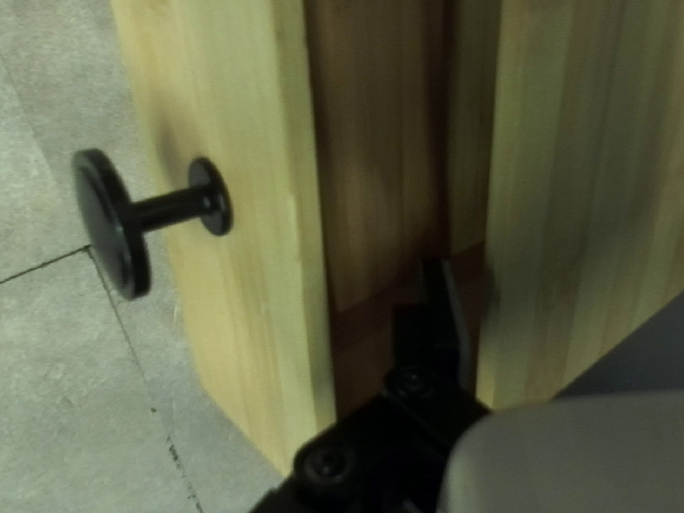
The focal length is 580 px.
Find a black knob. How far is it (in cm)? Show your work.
Pixel: (116, 219)
Edges: (87, 231), (224, 185)
Span in the image = sqrt((224 - 87)^2 + (231 - 185)^2) = 145 px
Physical span: about 2.8 cm
Depth = focal length * physical span / span in the image = 580 * 2.8 / 145 = 11.2 cm
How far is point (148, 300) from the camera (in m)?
0.26
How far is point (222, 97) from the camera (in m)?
0.11
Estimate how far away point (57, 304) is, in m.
0.23
